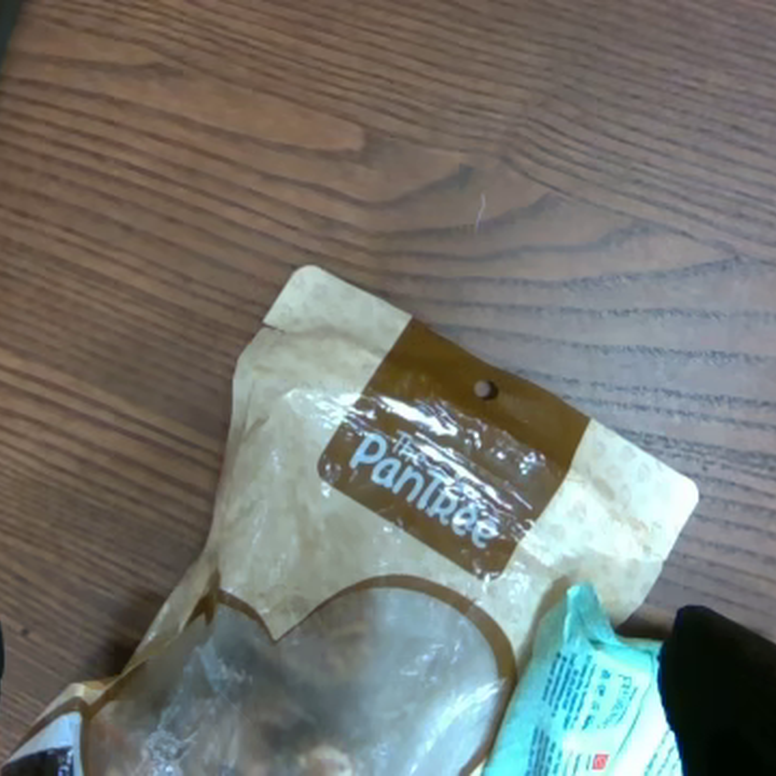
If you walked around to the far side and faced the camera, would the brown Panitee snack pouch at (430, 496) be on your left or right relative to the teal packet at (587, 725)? right
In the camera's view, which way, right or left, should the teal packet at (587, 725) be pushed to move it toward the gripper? left
